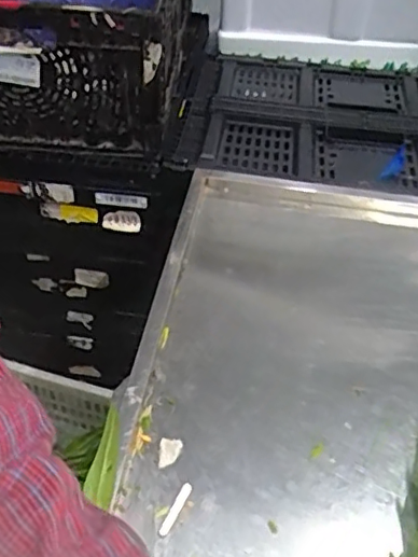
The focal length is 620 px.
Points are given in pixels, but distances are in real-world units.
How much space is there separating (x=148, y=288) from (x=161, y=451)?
491 mm

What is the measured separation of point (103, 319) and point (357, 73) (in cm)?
64.9

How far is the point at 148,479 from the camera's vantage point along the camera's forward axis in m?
0.56

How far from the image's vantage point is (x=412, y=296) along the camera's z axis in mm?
751

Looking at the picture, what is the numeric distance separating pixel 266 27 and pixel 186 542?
93.1 cm

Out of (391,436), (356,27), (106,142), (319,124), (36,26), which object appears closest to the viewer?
(391,436)

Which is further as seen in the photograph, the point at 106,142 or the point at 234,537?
the point at 106,142

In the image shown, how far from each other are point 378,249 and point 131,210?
36.8cm

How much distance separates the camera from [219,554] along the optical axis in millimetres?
518

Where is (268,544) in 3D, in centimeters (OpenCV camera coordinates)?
(4.9, 21.8, 52.6)

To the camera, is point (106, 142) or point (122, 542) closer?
point (122, 542)

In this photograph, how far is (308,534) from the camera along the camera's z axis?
20.88 inches

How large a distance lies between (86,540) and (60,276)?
2.589 ft

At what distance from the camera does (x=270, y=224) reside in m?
0.85

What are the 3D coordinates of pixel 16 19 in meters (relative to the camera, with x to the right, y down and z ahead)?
(-0.249, -0.334, 0.769)

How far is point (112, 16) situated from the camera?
0.75 metres

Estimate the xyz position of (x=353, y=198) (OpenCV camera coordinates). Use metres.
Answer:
(0.200, -0.111, 0.854)

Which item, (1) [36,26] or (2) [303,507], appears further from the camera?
(1) [36,26]

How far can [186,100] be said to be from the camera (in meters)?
1.02

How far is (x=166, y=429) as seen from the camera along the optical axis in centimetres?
59.3

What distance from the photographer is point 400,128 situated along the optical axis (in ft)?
3.21

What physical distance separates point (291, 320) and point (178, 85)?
53.5 centimetres

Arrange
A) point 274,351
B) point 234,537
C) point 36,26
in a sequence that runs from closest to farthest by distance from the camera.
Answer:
1. point 234,537
2. point 274,351
3. point 36,26
